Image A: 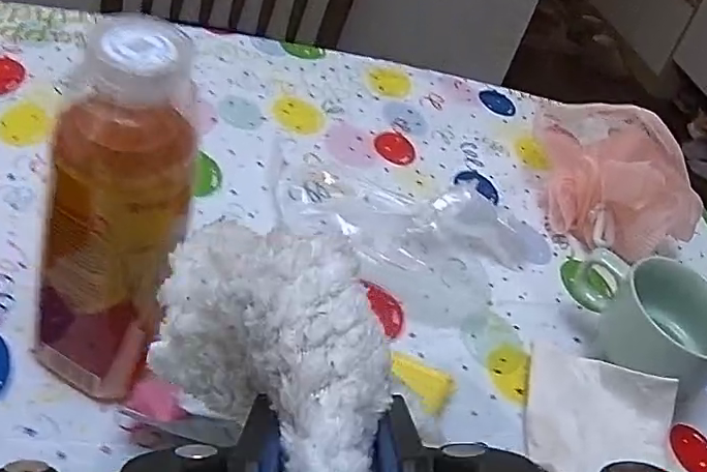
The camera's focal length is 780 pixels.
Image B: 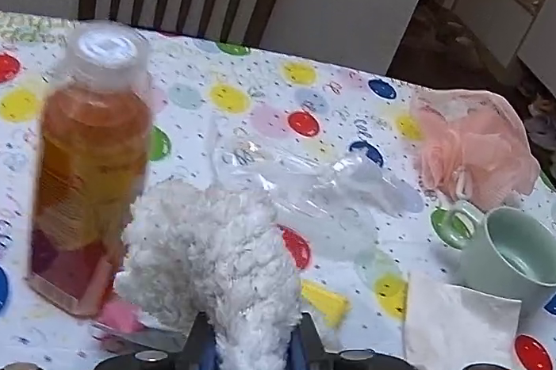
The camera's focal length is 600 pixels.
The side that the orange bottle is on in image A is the left.
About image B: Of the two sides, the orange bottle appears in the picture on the left.
